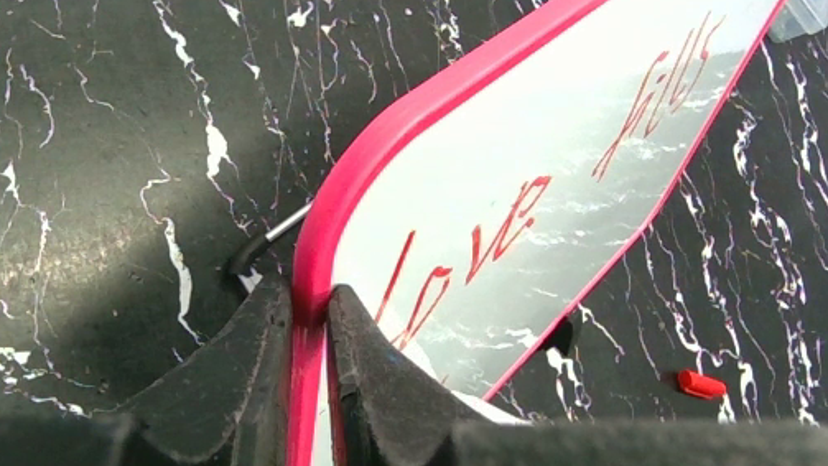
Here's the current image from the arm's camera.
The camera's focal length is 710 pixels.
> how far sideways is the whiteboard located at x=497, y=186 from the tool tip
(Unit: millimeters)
right by 50 millimeters
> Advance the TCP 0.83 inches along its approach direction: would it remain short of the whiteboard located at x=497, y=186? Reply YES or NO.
YES
